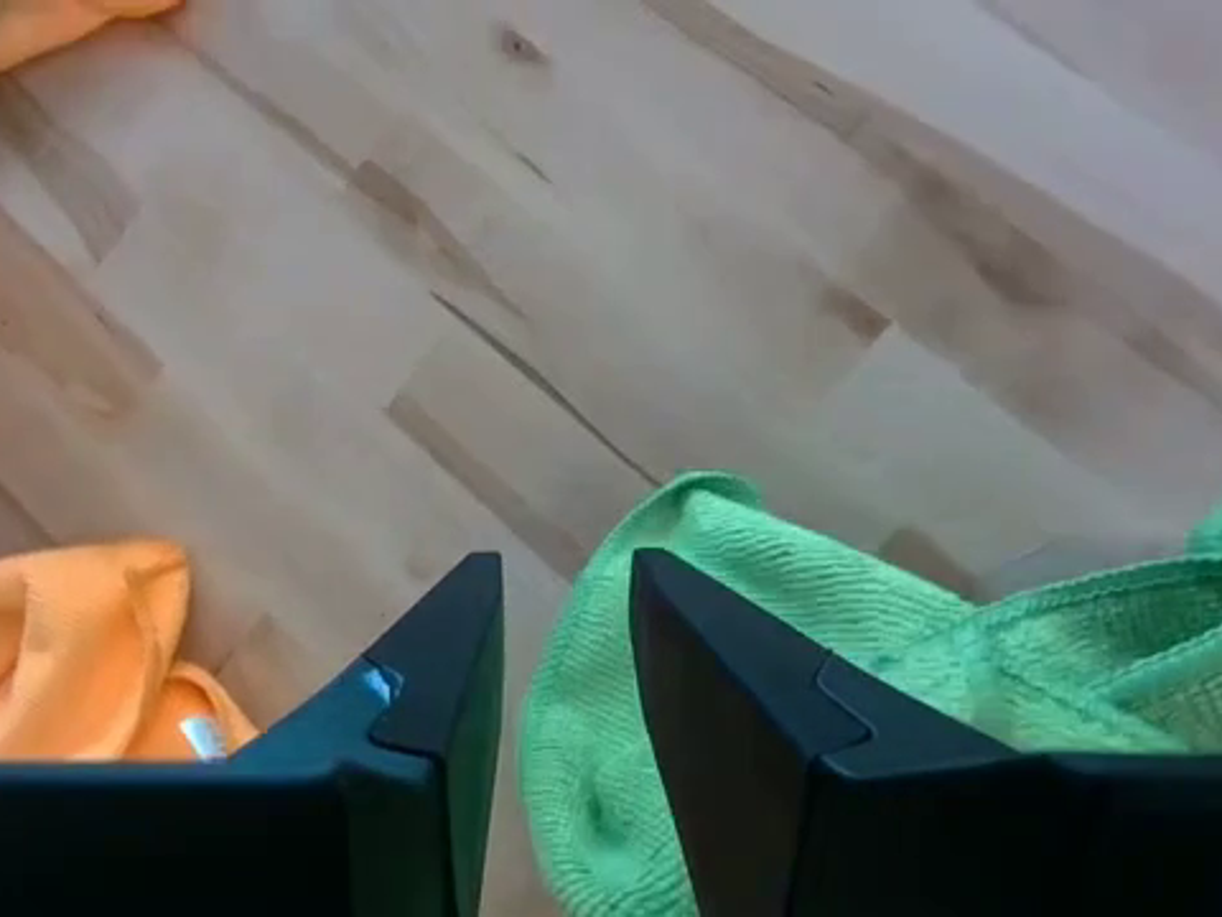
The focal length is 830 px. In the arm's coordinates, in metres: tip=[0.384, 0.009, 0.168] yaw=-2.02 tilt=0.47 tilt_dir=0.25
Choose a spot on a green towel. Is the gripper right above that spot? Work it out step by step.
Green towel: pixel (1154, 658)
Going straight down, the gripper lands at: (682, 520)
Gap right in the image ≈ 0.081 m
Gap up in the image ≈ -0.014 m
Image right, in the arm's axes = (cos(yaw), sin(yaw)) = (cos(-2.02), sin(-2.02)) = (-0.434, -0.901)
Image up, in the arm's axes = (-sin(yaw), cos(yaw)) = (0.901, -0.434)
Move = gap right × image right + gap up × image up = 0.081 × (-0.434, -0.901) + (-0.014) × (0.901, -0.434) = (-0.048, -0.067) m
New position = tip + move = (0.384, 0.009) + (-0.048, -0.067) = (0.336, -0.058) m
Distance to move = √((-0.048)² + (-0.067)²) = 0.082 m
Lined up (within 0.02 m)? 0.082 ≥ 0.02, so no
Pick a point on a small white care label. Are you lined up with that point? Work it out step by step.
Small white care label: pixel (197, 727)
Going straight down, the gripper lands at: (682, 520)
Gap right in the image ≈ -0.166 m
Gap up in the image ≈ -0.078 m
Image right, in the arm's axes = (cos(yaw), sin(yaw)) = (cos(-2.02), sin(-2.02)) = (-0.434, -0.901)
Image up, in the arm's axes = (-sin(yaw), cos(yaw)) = (0.901, -0.434)
Move = gap right × image right + gap up × image up = -0.166 × (-0.434, -0.901) + (-0.078) × (0.901, -0.434) = (0.002, 0.183) m
New position = tip + move = (0.384, 0.009) + (0.002, 0.183) = (0.386, 0.192) m
Distance to move = √(0.002² + 0.183²) = 0.183 m
Lined up (within 0.02 m)? 0.183 ≥ 0.02, so no
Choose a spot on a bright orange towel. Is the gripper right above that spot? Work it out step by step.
Bright orange towel: pixel (16, 39)
Going straight down, the gripper lands at: (682, 520)
Gap right in the image ≈ -0.257 m
Gap up in the image ≈ 0.179 m
Image right, in the arm's axes = (cos(yaw), sin(yaw)) = (cos(-2.02), sin(-2.02)) = (-0.434, -0.901)
Image up, in the arm's axes = (-sin(yaw), cos(yaw)) = (0.901, -0.434)
Move = gap right × image right + gap up × image up = -0.257 × (-0.434, -0.901) + 0.179 × (0.901, -0.434) = (0.273, 0.154) m
New position = tip + move = (0.384, 0.009) + (0.273, 0.154) = (0.657, 0.163) m
Distance to move = √(0.273² + 0.154²) = 0.313 m
Lined up (within 0.02 m)? 0.313 ≥ 0.02, so no
